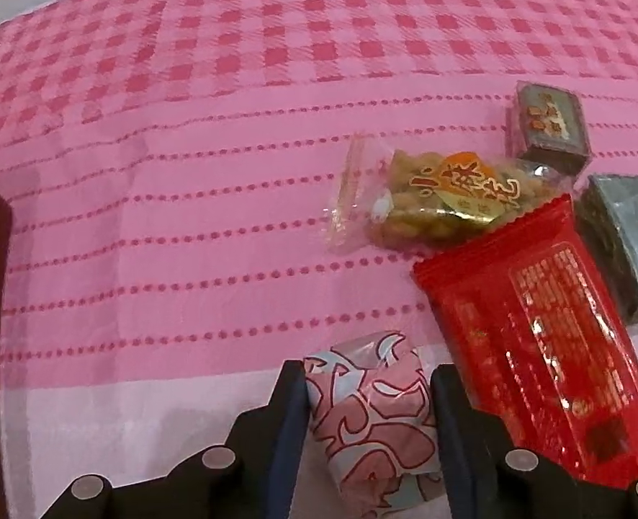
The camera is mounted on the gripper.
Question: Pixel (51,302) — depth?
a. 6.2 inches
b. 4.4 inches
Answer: a.

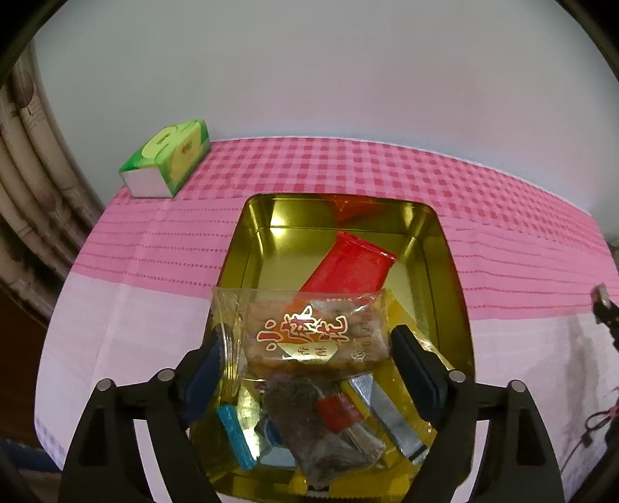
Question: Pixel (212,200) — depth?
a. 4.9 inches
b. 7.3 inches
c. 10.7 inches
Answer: c.

